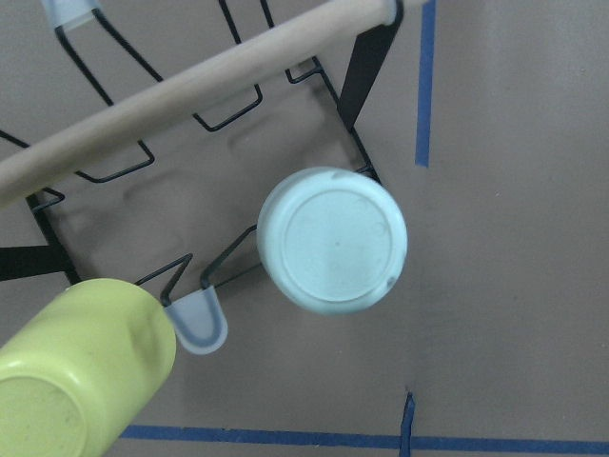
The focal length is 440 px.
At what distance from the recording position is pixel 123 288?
23.8cm

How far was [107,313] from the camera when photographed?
210 mm

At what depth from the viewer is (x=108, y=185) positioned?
12.82 inches

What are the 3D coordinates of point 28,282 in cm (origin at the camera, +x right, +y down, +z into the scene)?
(-20.4, 3.8, 32.5)

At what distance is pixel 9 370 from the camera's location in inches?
6.50

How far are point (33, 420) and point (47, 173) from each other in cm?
9.3

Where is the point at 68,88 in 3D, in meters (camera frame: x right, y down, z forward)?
(-0.175, -0.106, 0.326)

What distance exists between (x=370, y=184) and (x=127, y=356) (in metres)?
0.131

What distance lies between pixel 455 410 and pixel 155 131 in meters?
0.296

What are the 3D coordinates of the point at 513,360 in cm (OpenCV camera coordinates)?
(15.7, 9.8, 33.4)

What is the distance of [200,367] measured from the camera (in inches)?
12.93

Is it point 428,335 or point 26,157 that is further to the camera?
point 428,335

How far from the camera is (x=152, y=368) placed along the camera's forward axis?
8.50 inches

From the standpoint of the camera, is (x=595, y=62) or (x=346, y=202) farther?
(x=595, y=62)

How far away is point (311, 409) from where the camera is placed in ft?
1.084

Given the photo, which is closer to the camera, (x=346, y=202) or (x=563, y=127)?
(x=346, y=202)

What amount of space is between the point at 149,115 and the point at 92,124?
0.020 metres

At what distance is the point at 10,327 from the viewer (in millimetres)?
324

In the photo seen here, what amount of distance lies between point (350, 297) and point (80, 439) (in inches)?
4.59

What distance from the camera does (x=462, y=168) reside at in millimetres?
333

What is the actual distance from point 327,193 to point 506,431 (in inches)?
10.68
